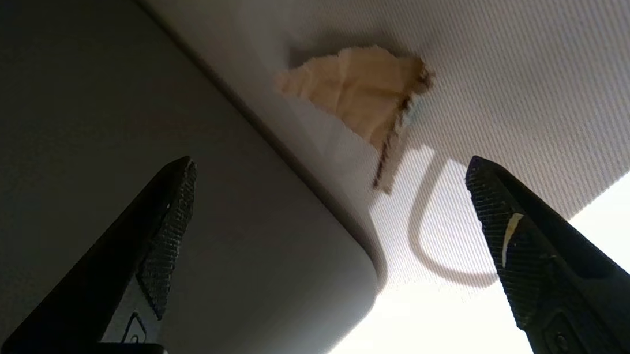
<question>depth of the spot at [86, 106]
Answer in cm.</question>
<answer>Estimated at 20.3 cm.</answer>
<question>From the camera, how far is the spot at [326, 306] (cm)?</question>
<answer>Around 17.4 cm.</answer>
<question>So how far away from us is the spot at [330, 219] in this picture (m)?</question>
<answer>0.210 m or so.</answer>
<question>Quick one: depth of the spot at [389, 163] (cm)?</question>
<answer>The spot at [389, 163] sits about 18.5 cm away.</answer>
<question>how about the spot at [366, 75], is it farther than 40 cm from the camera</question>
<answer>No.</answer>
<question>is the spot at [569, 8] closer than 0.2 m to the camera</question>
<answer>Yes.</answer>
